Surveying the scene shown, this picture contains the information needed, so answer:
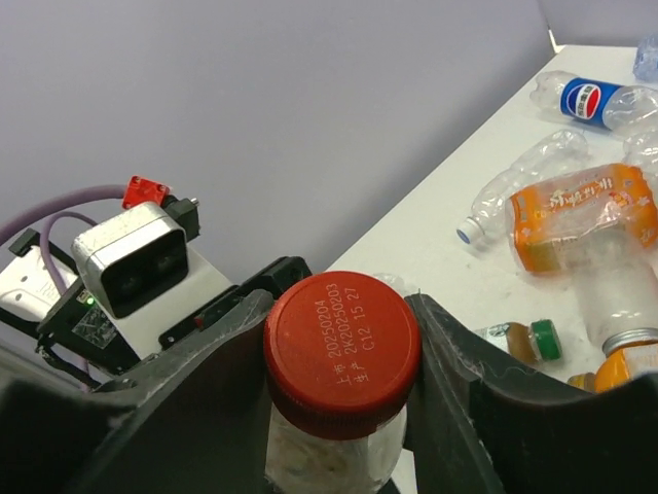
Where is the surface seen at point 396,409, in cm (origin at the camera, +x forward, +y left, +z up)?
(10.4, -1.6, -3.8)

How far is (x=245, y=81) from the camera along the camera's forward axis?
655mm

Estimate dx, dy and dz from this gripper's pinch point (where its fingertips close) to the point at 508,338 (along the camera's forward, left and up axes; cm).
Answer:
(29.1, -17.7, -7.4)

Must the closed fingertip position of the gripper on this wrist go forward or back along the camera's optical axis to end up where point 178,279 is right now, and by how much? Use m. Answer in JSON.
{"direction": "forward", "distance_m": 0.074}

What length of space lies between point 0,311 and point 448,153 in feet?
2.348

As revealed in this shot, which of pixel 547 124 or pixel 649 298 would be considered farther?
pixel 547 124

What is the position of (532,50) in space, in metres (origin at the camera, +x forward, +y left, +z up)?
(0.821, -0.385, 0.371)

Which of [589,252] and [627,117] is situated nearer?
[589,252]

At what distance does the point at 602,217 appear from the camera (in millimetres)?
448

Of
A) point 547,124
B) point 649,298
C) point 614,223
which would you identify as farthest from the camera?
point 547,124

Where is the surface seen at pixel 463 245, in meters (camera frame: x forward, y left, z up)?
(0.633, -0.193, 0.002)

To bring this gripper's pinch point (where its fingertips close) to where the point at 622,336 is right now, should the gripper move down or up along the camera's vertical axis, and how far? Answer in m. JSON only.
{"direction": "down", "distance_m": 0.058}

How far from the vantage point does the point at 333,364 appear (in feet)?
0.345

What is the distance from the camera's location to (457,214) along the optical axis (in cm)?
68.2

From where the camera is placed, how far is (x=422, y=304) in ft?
0.412

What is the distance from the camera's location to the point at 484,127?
2.583ft

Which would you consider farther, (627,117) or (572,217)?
(627,117)

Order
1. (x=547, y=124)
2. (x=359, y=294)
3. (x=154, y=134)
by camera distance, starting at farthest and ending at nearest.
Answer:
(x=547, y=124) → (x=154, y=134) → (x=359, y=294)

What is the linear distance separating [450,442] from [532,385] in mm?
21

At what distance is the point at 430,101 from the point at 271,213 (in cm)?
34.2

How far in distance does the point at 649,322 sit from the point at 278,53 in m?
0.571

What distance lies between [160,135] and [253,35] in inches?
7.58

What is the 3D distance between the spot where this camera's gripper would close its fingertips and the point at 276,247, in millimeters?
643

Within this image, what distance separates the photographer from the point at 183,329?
222 millimetres

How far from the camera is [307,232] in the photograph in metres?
0.796

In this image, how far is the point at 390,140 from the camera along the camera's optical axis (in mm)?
783

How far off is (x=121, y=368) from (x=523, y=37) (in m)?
0.853
